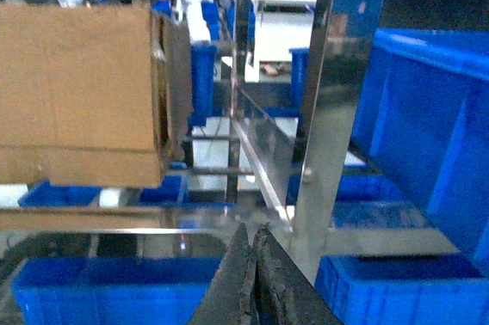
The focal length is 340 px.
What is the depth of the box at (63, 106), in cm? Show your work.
Actual size: about 18.5 cm
Opposite edges: (63, 184), (65, 8)
Size in pixels = sqrt((65 - 63)^2 + (184 - 8)^2) = 176 px
Distance = focal length * actual size / size in pixels = 340 * 18.5 / 176 = 35.7 cm
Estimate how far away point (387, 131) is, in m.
0.461
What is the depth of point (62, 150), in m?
0.364
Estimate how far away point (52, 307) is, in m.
0.606
